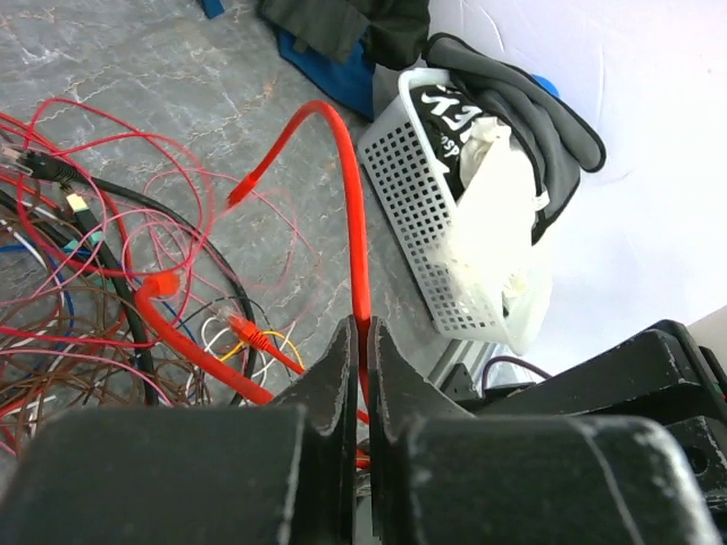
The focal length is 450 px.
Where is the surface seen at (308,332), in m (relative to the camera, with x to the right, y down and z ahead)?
(-0.056, 0.052, 0.404)

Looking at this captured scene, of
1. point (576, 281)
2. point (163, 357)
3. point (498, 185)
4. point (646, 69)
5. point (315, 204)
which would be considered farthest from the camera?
point (576, 281)

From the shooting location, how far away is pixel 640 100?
56.8cm

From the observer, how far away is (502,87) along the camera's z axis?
543 millimetres

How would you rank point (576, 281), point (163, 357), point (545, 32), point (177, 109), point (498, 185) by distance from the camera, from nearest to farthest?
point (163, 357)
point (177, 109)
point (498, 185)
point (545, 32)
point (576, 281)

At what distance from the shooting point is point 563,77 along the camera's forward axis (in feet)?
1.964

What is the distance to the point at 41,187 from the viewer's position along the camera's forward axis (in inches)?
10.15

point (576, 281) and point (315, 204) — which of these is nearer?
point (315, 204)

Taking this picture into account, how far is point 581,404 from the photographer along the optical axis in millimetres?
168

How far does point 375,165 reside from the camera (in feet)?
1.746

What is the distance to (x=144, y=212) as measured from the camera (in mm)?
310

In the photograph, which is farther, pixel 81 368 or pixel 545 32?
pixel 545 32

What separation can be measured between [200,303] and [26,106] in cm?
16.1

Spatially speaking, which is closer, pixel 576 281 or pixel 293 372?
pixel 293 372

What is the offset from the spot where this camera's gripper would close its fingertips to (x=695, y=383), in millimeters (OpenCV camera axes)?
(113, 19, 0)

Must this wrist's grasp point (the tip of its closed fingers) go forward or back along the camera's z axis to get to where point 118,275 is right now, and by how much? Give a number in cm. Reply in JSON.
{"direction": "forward", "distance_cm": 11.8}

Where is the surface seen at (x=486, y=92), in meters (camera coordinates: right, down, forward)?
(0.144, -0.225, 0.547)

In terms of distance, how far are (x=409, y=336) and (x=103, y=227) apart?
35.2 cm

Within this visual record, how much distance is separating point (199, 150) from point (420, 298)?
1.068 ft

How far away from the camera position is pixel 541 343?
74.8 cm

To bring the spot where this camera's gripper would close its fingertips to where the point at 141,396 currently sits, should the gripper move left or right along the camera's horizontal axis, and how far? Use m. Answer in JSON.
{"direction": "left", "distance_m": 0.136}

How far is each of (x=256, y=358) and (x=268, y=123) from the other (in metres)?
0.235

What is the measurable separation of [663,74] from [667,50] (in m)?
0.027

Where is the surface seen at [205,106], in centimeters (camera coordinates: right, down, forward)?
(-14.2, -14.5, 38.1)

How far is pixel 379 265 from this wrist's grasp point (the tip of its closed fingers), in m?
0.376

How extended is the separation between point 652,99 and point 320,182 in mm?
439

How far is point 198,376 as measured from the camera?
299mm
